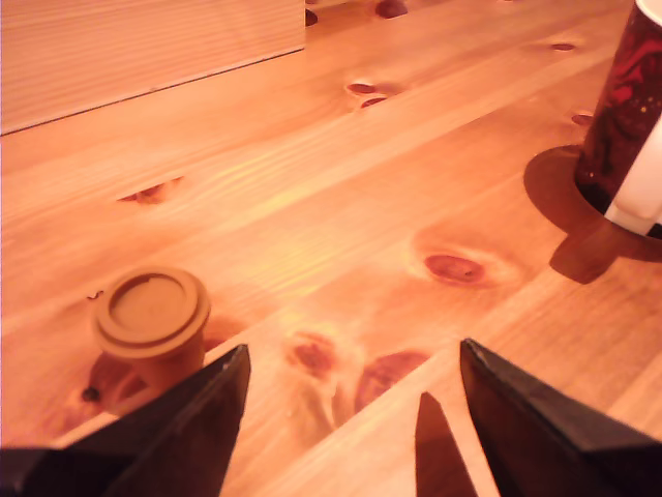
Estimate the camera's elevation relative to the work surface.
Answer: approx. 133 mm
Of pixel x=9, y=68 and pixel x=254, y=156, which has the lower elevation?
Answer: pixel x=254, y=156
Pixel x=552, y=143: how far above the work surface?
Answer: approx. 0 mm
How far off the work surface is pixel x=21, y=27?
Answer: approx. 49 mm
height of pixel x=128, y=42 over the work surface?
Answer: approx. 31 mm
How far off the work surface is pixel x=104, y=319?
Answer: approx. 32 mm
